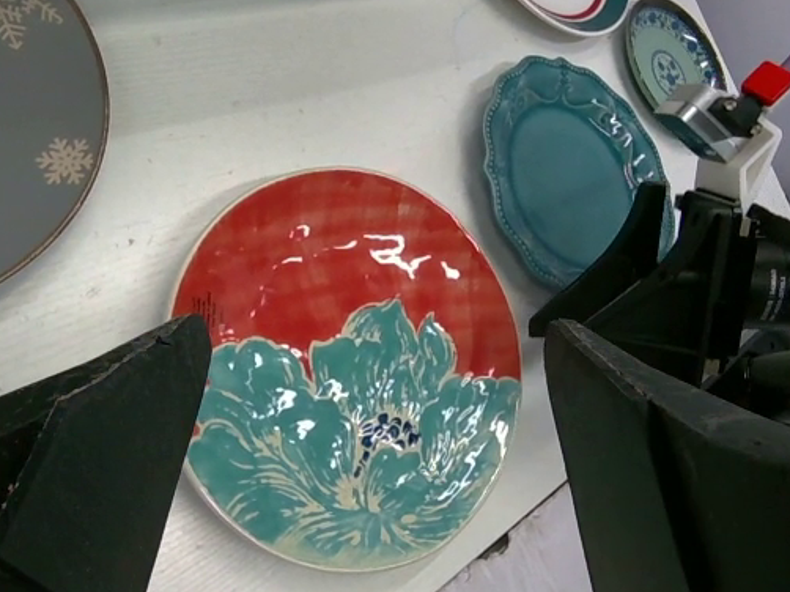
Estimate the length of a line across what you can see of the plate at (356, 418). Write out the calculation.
True size: about 21.3 cm
Edge pixels: (331, 171), (367, 571)
Size in pixels = sqrt((367 - 331)^2 + (571 - 171)^2) = 402 px
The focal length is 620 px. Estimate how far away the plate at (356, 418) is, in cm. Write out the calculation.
Depth = focal length * true size / size in pixels = 620 * 21.3 / 402 = 32.9 cm
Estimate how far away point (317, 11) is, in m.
0.407
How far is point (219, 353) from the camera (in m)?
0.306
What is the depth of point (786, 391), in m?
0.507
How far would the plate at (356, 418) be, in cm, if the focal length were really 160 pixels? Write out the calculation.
Depth = focal length * true size / size in pixels = 160 * 21.3 / 402 = 8.5 cm
